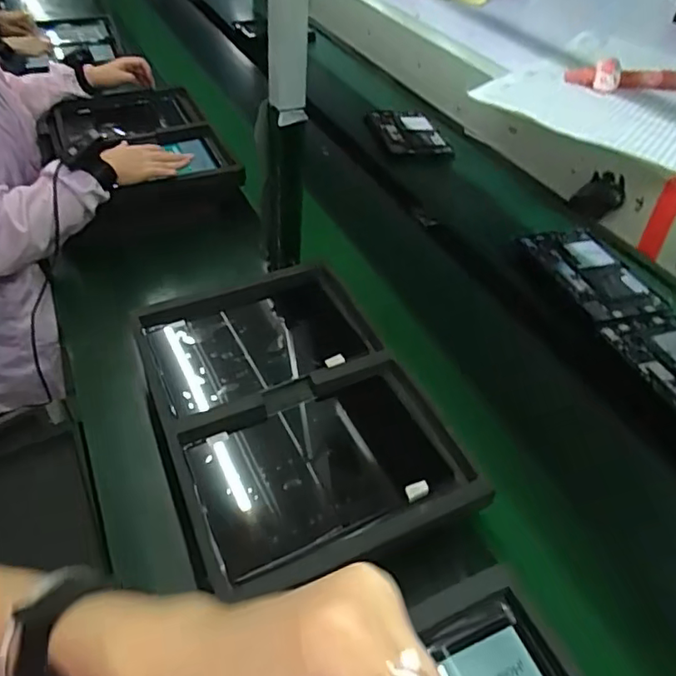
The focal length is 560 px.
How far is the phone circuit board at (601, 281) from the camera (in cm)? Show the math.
Edge pixels: (517, 239), (668, 310)
True size ≈ 31.0 cm
Size in the image = √((668 − 517)² + (310 − 239)²) = 167 px
Distance from the camera = focal length × true size ÷ size in the image = 560 × 31.0 ÷ 167 = 104.0 cm
